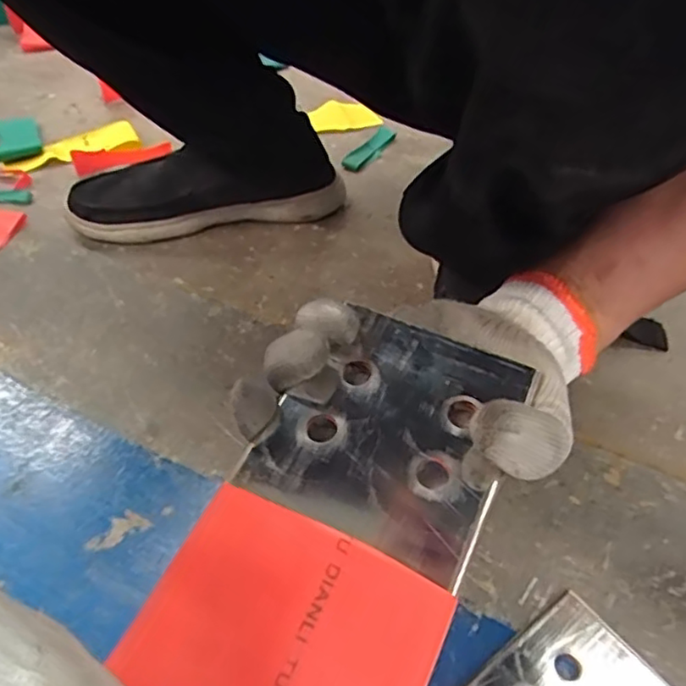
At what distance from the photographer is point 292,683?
199mm

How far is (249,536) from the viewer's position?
22.9 centimetres

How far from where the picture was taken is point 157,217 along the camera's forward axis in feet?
1.889

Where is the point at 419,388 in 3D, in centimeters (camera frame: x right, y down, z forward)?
(3.3, 2.0, 26.7)

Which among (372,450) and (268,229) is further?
(268,229)

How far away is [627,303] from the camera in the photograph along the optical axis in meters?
0.313

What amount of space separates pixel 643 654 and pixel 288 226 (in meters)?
0.449

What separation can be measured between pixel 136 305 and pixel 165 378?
95 mm

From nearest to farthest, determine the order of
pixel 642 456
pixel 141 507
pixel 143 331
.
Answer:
pixel 141 507
pixel 642 456
pixel 143 331

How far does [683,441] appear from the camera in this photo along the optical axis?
42.8cm

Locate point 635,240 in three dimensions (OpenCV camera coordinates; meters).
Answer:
(0.149, -0.052, 0.316)

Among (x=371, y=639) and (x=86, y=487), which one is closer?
(x=371, y=639)

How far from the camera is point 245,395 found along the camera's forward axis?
0.827ft

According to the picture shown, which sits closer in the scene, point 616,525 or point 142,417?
point 616,525

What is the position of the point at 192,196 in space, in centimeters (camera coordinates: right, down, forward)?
(-13.9, -13.6, 57.2)

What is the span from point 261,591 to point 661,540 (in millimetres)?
272

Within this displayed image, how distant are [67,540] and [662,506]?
36.3 cm

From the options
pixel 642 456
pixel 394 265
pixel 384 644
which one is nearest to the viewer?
pixel 384 644

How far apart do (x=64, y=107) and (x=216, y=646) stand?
31.31 inches

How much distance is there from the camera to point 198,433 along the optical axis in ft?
1.386

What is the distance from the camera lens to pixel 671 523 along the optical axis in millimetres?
380

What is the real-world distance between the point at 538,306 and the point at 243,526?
0.176 metres

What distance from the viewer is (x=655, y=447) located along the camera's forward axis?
0.424m
